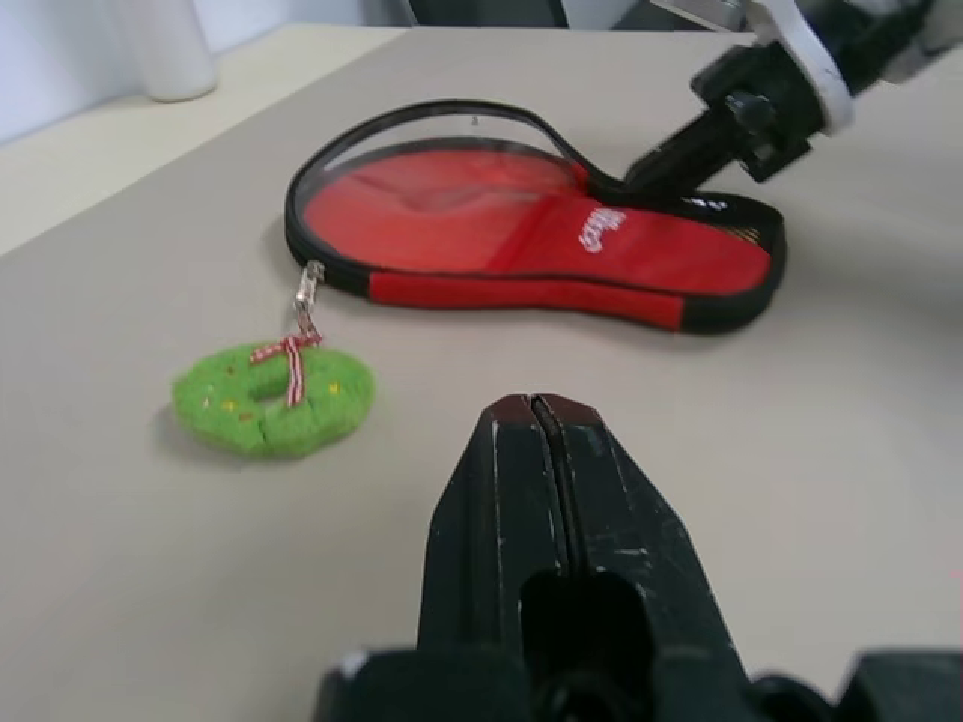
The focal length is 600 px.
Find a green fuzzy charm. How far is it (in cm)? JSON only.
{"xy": [271, 399], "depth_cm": 23.1}
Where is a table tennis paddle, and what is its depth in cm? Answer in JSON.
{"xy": [437, 205], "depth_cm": 33.0}
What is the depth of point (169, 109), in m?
0.55
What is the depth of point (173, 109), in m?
0.55
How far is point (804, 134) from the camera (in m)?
0.26
